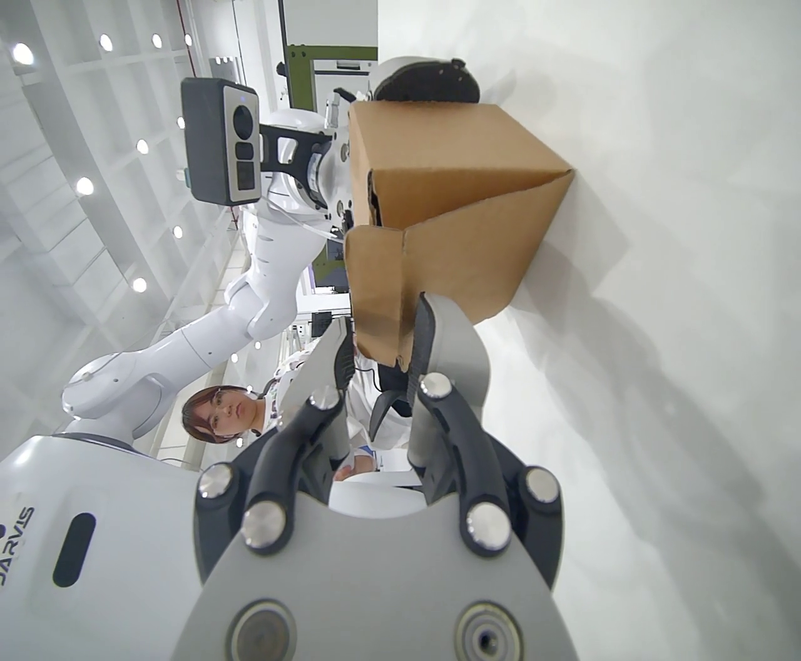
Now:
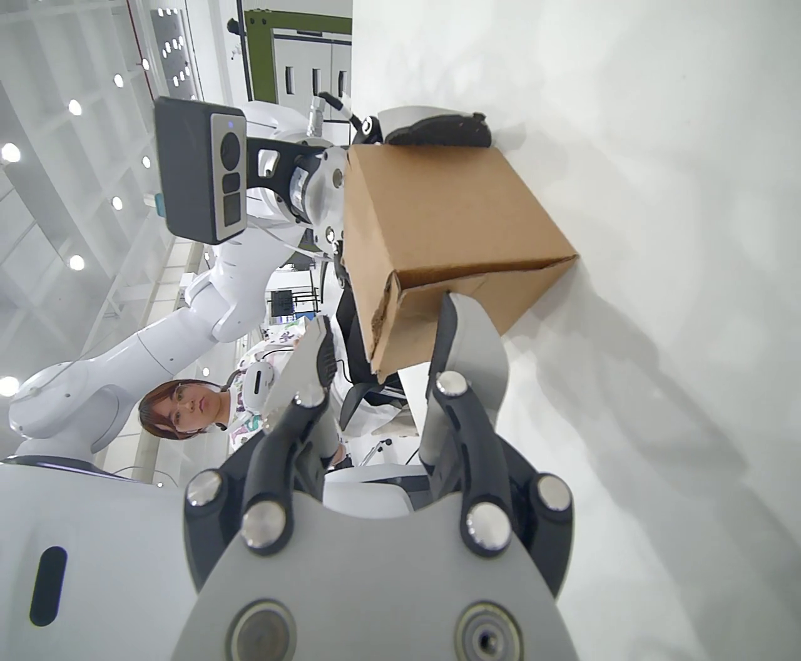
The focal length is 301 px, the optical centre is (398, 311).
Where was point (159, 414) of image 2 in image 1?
[199, 416]
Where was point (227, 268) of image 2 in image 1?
[261, 265]
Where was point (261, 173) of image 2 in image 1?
[282, 160]
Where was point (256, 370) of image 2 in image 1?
[289, 378]
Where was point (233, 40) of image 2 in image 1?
[282, 82]
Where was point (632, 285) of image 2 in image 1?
[621, 184]
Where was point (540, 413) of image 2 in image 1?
[548, 360]
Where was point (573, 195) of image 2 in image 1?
[560, 118]
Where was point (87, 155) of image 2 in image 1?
[153, 189]
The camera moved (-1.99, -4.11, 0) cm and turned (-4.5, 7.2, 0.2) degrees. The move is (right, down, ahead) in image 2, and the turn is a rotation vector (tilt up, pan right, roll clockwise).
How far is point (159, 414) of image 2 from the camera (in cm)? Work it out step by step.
Match in image 1: (199, 416)
Lens distortion: too large to triangulate
Depth by eye ≈ 79.6 cm
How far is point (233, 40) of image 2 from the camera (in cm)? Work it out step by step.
Match in image 1: (282, 82)
Lens distortion: too large to triangulate
Depth by eye ≈ 434.2 cm
